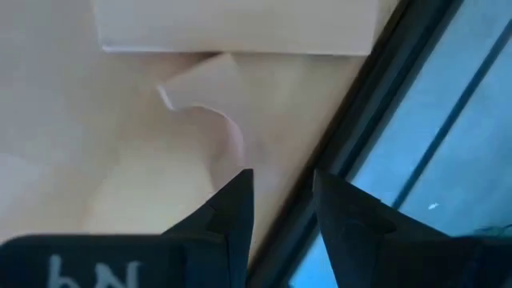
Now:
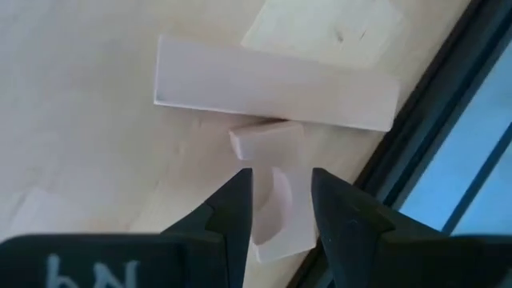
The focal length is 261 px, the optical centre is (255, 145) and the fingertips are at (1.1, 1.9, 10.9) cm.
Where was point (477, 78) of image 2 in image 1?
[455, 0]
